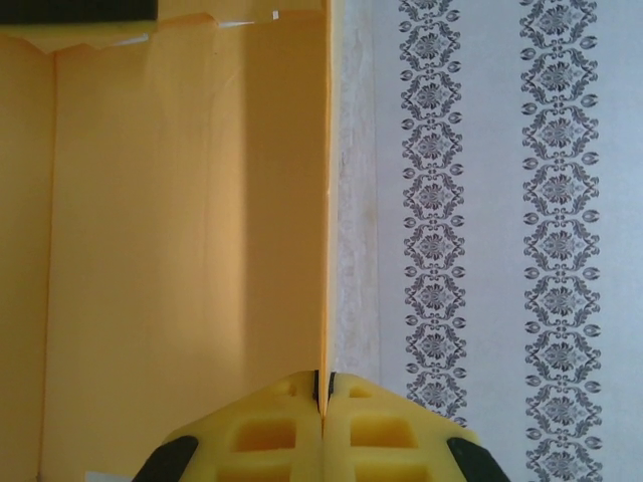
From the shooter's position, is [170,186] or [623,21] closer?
[170,186]

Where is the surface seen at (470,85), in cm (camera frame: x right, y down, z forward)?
(17.0, -18.2, 44.9)

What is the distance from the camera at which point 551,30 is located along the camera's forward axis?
16.38 inches

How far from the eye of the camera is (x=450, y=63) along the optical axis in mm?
457

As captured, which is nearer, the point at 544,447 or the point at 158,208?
the point at 158,208

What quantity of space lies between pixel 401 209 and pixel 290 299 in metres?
0.363

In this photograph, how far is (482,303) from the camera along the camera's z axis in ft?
1.477

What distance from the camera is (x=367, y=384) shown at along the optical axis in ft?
0.275

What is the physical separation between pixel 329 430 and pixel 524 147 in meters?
0.447

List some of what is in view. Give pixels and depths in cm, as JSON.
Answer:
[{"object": "upright box wall", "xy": [190, 221], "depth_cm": 15.1}]

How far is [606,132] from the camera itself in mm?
399

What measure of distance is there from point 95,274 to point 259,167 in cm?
8.0

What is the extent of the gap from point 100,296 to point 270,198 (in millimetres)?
80

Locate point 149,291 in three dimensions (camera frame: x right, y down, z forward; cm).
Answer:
(-6.8, 1.8, 15.4)

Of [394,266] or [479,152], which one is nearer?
[479,152]

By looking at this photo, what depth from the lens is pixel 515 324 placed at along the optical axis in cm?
43.7

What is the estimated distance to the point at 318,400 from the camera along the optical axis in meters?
0.076

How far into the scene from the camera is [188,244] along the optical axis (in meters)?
0.151
